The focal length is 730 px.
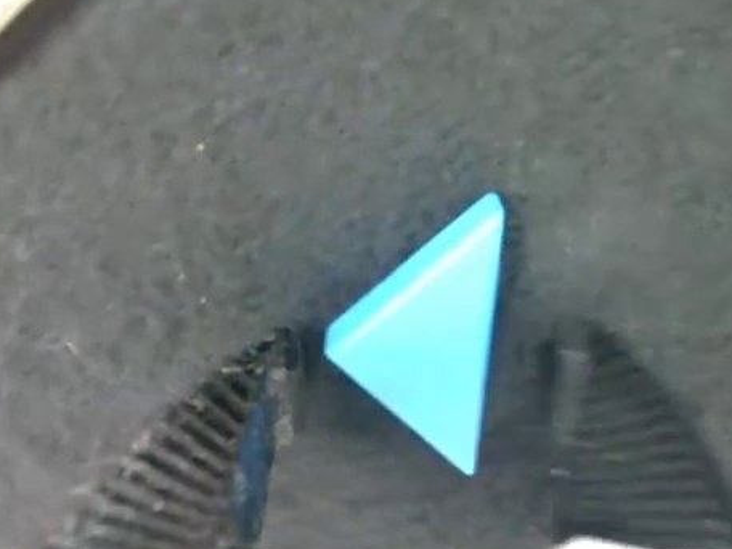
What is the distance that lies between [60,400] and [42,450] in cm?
1.2

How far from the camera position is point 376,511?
0.452ft

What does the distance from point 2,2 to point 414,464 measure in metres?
0.10

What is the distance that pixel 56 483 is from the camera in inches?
5.28

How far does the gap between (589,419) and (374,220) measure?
4.1 centimetres

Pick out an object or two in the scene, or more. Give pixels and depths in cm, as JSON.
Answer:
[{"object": "light-blue triangle", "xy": [429, 334], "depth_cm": 10.5}]

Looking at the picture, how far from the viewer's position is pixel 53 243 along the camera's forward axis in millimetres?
111

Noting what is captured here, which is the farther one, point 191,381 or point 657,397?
point 191,381

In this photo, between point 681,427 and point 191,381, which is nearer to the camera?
point 681,427

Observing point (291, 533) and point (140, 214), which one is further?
point (291, 533)

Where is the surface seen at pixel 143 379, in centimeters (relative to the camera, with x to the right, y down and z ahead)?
(-3.7, 1.8, 12.3)

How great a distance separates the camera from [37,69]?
9.8cm

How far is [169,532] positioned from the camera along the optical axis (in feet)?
0.28

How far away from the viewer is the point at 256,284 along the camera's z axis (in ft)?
0.38

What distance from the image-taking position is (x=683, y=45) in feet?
0.32

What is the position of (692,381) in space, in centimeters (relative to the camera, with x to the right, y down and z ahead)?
(5.5, 1.8, 12.4)

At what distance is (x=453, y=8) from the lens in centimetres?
9.5

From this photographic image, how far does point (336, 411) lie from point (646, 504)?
55 millimetres
